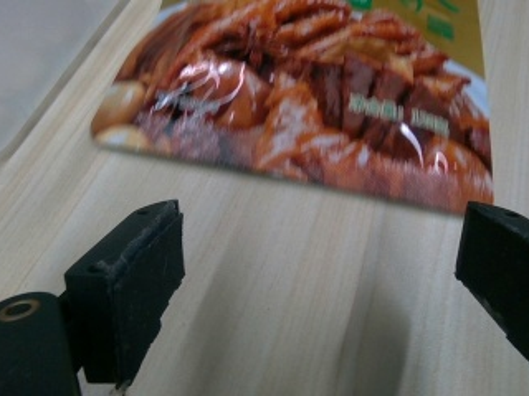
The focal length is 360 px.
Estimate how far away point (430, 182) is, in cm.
14.6
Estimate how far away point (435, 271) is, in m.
0.13
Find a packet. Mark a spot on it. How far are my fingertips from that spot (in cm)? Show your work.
Where the fingertips would meet: at (320, 221), depth ≈ 11.4 cm
Packet: at (305, 91), depth ≈ 16.0 cm
Forward = object depth − fingertip depth = 16.0 − 11.4 = 4.6 cm
Right of the fingertips ≈ -0.3 cm
Down from the fingertips ≈ -5.5 cm
Straight-line distance = √(forward² + right² + down²) = √(4.6² + (-0.3)² + (-5.5)²) = 7.2 cm
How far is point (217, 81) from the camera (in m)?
0.16
